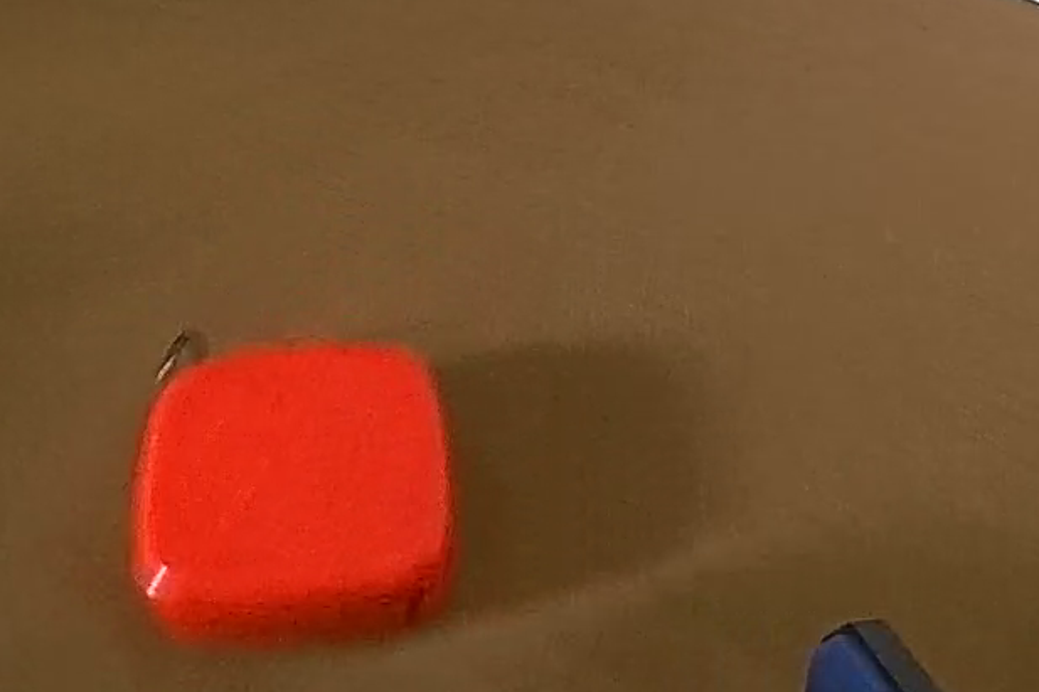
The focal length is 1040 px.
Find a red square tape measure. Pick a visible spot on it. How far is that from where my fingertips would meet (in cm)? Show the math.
Where the fingertips would meet: at (383, 627), depth ≈ 12.9 cm
Red square tape measure: at (295, 492), depth ≈ 14.7 cm
Ahead = object depth − fingertip depth = 14.7 − 12.9 = 1.8 cm
Right of the fingertips ≈ -1.2 cm
Down from the fingertips ≈ -1.5 cm
Distance = √(ahead² + right² + down²) = √(1.8² + (-1.2)² + (-1.5)²) = 2.6 cm
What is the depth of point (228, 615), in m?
0.14
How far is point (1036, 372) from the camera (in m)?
0.16
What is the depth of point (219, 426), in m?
0.15
